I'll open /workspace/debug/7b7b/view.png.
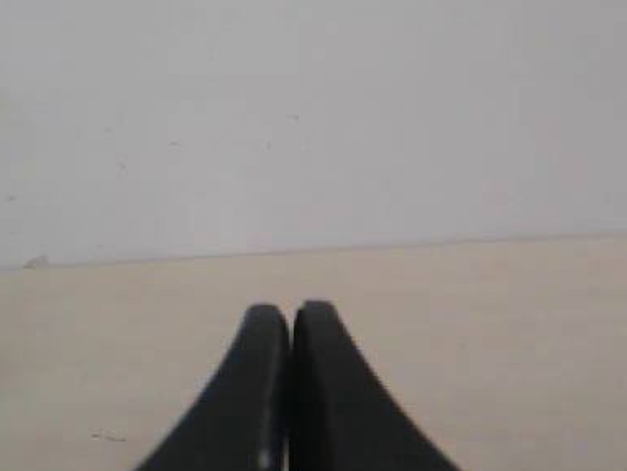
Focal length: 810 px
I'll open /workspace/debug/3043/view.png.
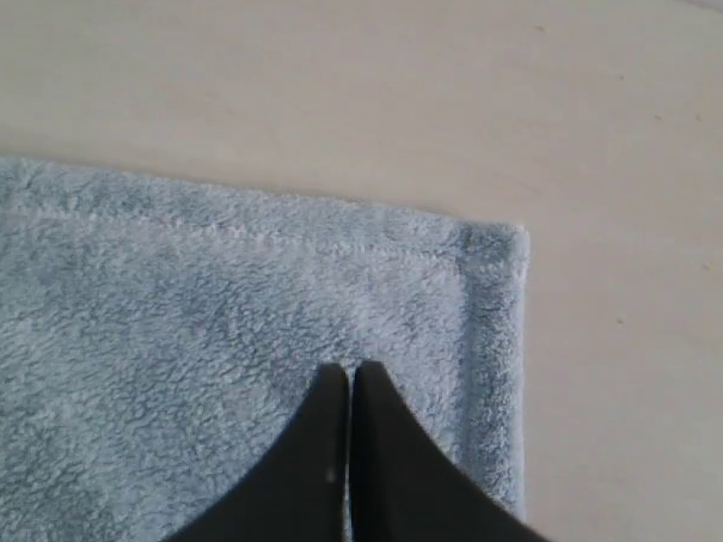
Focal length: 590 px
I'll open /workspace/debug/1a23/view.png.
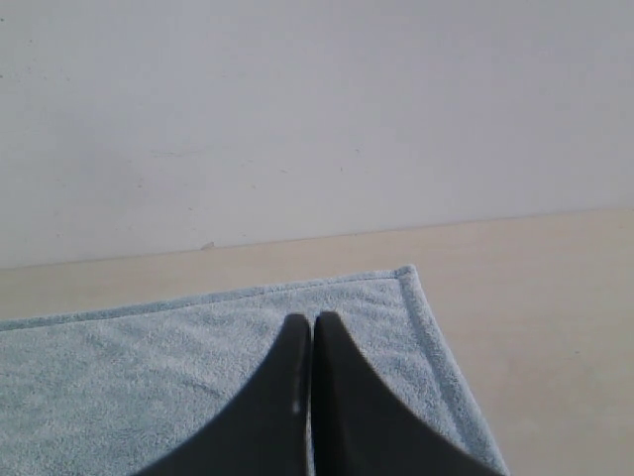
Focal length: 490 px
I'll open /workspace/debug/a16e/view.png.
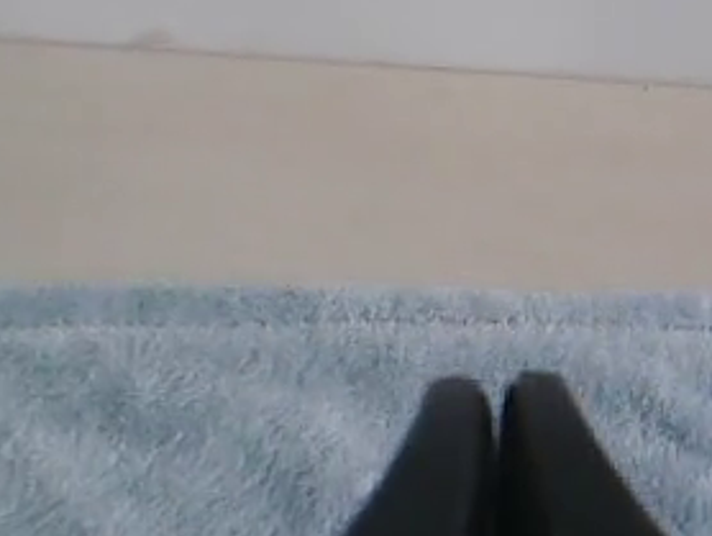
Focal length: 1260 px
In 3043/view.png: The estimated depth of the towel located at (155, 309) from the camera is 19.4 centimetres.
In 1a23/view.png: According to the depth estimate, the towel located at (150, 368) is 47.7 centimetres from the camera.
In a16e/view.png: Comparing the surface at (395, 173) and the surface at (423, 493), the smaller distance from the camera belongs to the surface at (423, 493).
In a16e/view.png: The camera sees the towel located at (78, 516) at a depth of 40.6 centimetres.
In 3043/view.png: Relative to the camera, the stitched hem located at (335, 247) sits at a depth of 21.0 centimetres.
